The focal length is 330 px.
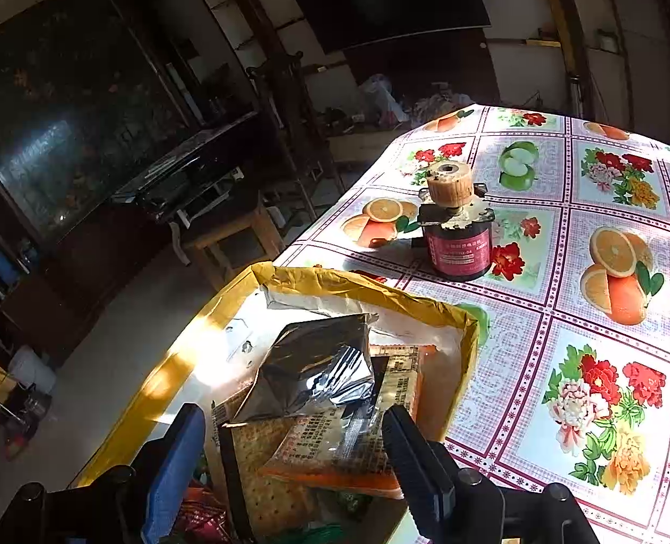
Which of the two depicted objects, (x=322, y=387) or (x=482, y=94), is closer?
(x=322, y=387)

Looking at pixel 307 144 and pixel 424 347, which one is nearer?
pixel 424 347

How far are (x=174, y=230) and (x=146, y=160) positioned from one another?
3.643 feet

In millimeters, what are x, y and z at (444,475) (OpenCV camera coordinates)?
(30, 50, 70)

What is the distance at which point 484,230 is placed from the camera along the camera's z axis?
23.0 centimetres

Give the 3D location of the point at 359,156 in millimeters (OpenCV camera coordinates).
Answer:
(189, -831, 2264)

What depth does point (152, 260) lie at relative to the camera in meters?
2.561

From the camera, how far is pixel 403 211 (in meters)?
0.357

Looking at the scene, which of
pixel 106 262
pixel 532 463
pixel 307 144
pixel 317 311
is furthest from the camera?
pixel 106 262

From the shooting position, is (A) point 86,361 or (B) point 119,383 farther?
(A) point 86,361

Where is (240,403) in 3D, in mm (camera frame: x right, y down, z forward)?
(-54, 76, 174)

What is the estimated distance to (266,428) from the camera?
158 millimetres

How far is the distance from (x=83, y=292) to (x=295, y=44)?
2659 mm

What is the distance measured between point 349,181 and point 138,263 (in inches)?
74.09

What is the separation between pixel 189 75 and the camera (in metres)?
2.659

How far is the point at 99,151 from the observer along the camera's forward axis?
2.194 metres

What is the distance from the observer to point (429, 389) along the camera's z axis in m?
0.191

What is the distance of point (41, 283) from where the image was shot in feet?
5.893

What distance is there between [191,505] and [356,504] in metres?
0.086

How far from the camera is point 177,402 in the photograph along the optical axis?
21.9 centimetres

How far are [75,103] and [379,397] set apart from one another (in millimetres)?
3222

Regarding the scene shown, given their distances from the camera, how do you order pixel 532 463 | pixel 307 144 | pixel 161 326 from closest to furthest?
pixel 532 463
pixel 307 144
pixel 161 326

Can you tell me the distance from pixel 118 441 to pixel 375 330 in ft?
0.686
